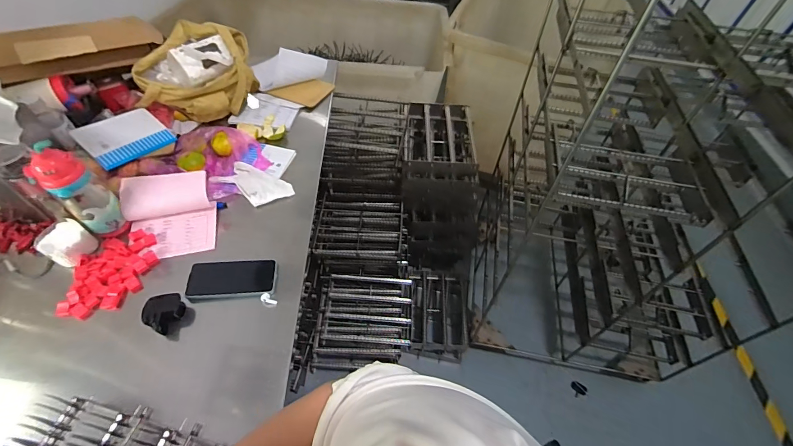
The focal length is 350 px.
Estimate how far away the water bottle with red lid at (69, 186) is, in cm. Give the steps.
Opposite edges: (33, 151), (124, 231)
Physical span ≈ 23.2 cm
Span in pixels = √((124 − 33)² + (231 − 151)²) = 121 px
Depth = focal length × physical span ÷ span in pixels = 350 × 23.2 ÷ 121 = 67.1 cm
